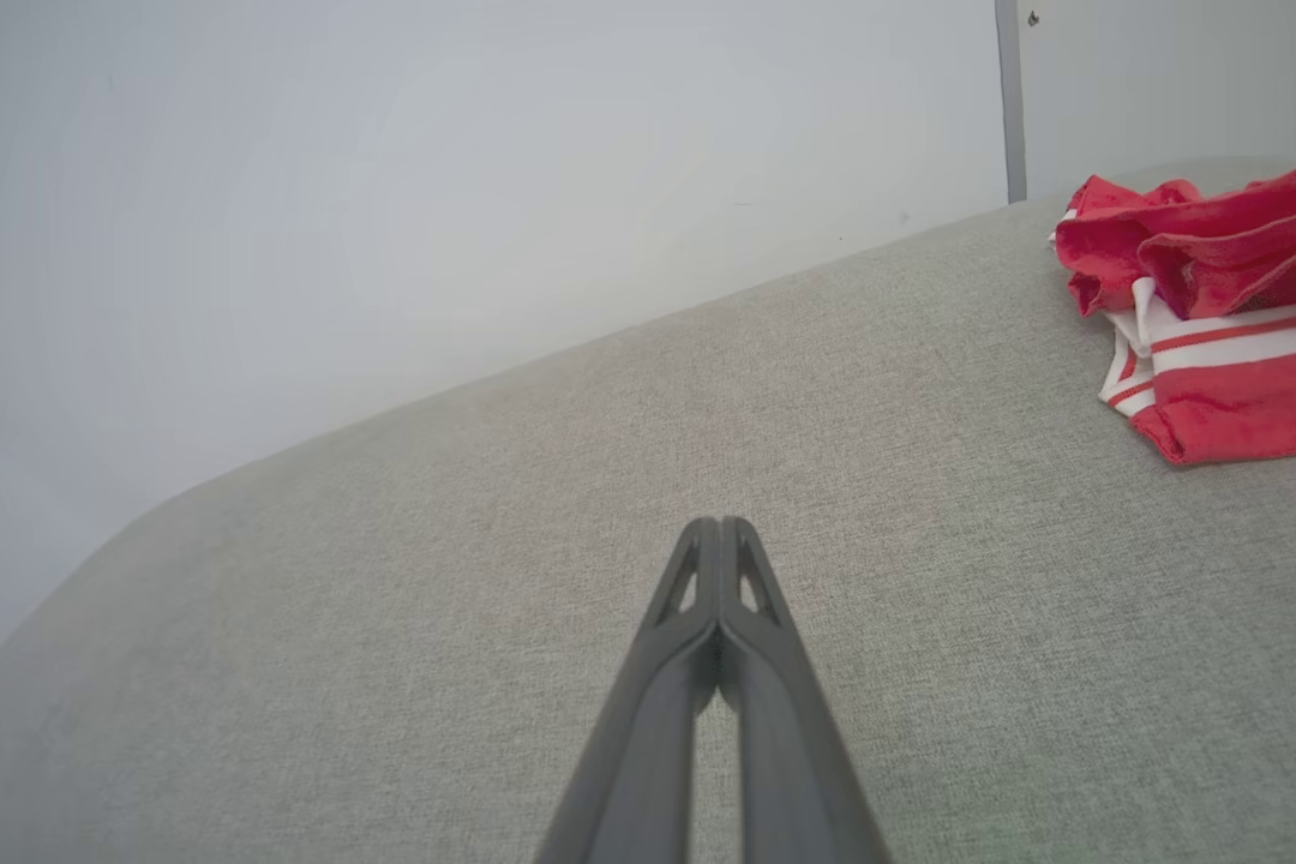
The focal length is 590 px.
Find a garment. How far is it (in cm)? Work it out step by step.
Position in the image: (1285, 292)
Edges: (1266, 182), (1292, 453)
Span in the image = √((1292 − 1266)² + (453 − 182)²) = 272 px
Real span ≈ 8.3 cm
Depth = focal length × real span / span in the image = 590 × 8.3 / 272 = 18.0 cm
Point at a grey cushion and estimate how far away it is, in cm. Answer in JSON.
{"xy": [1147, 652], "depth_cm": 15.4}
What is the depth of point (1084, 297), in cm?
25.7
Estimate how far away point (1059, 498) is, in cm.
19.6
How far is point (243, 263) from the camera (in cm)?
61.6
